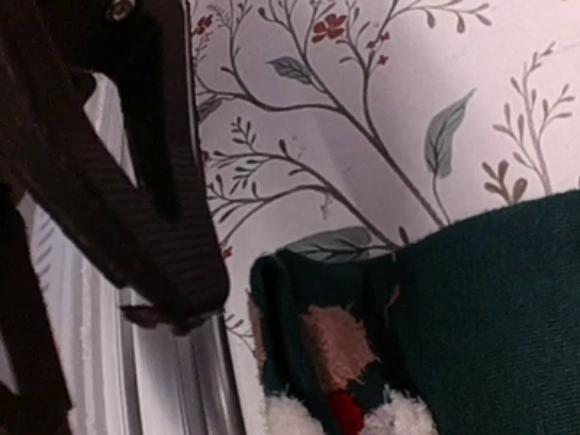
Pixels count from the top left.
[request] Report the depth value at point <437, 90>. No need to be exact.
[reply] 136 mm
[request] Which is at less depth: point <128, 366> or point <470, 428>?
[reply] point <470, 428>
[request] Find the depth of point <396, 205>. No need to be exact.
[reply] 128 mm
[request] From the camera, how far is point <26, 292>? No need to be exact.
[reply] 119 mm
[request] Does point <348, 334> fall at a range of less than 52 mm from the camera?
[reply] no
[request] Camera distance of point <271, 279>? No need to be exact.
[reply] 102 mm
